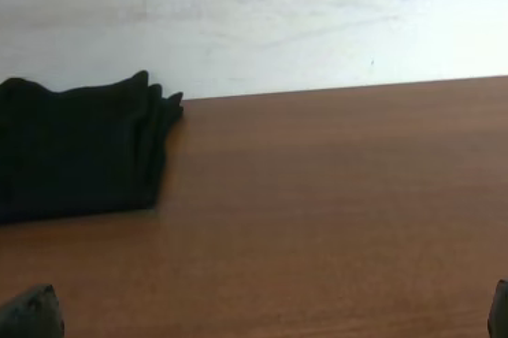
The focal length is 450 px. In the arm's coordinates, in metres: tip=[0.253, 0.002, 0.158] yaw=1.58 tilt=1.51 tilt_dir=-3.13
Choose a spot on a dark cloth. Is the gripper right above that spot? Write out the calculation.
Dark cloth: pixel (48, 155)
Where the gripper would land: below the image
Gap right in the image ~ -0.255 m
Gap up in the image ~ 0.340 m
Image right, in the arm's axes = (cos(yaw), sin(yaw)) = (cos(1.58), sin(1.58)) = (-0.009, 1.000)
Image up, in the arm's axes = (-sin(yaw), cos(yaw)) = (-1.000, -0.009)
Move = gap right * image right + gap up * image up = -0.255 * (-0.009, 1.000) + 0.340 * (-1.000, -0.009) = (-0.338, -0.258) m
Goal = tip + move = (0.253, 0.002) + (-0.338, -0.258) = (-0.085, -0.256) m
Distance to move = sqrt((-0.338)**2 + (-0.258)**2) = 0.425 m
Lined up (within 0.02 m)? 0.425 >= 0.02, so no
